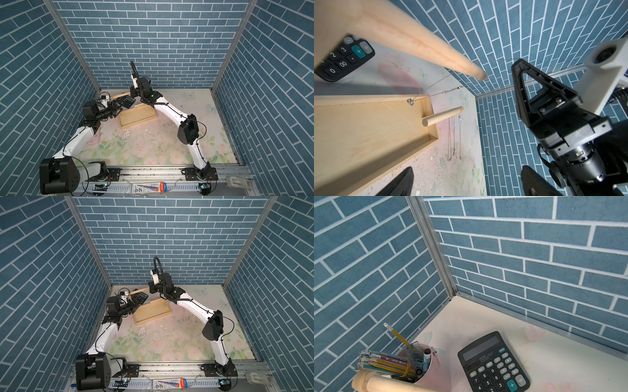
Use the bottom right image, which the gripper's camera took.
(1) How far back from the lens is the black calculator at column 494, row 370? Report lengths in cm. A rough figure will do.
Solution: 39 cm
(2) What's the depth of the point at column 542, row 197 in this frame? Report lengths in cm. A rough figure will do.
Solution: 31 cm
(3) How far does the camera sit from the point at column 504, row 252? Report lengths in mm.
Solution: 433 mm
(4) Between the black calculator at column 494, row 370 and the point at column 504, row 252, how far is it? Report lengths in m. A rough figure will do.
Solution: 0.26 m
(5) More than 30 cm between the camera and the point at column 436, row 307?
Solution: yes
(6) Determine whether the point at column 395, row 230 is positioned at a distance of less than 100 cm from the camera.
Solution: yes
